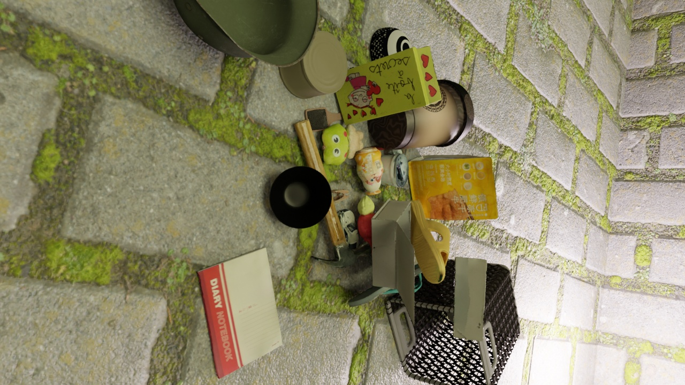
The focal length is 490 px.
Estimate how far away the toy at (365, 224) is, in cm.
114.3
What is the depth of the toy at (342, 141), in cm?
108.8
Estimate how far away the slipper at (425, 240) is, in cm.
119.7
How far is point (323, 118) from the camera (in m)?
1.075
